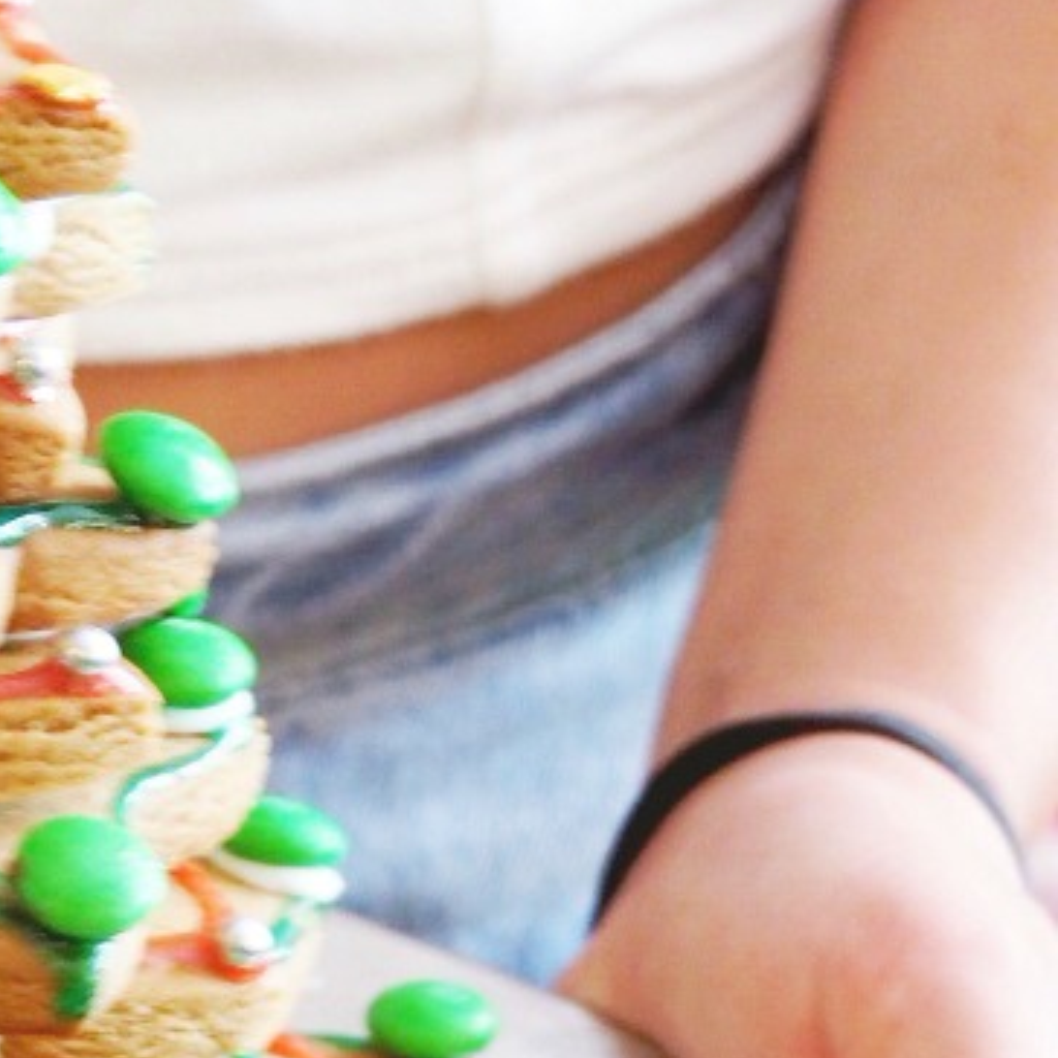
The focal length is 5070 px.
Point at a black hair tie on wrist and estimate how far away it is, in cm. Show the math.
Location: (754, 742)
Edge pixels: (626, 818), (951, 748)
Apparent size = sqrt((951 - 626)^2 + (818 - 748)^2) = 332 px
Real size ≈ 4.5 cm
Depth = focal length * real size / apparent size = 5070 * 4.5 / 332 = 68.7 cm
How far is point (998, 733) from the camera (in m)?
0.684
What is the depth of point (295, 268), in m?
0.704
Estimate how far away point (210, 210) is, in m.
0.702
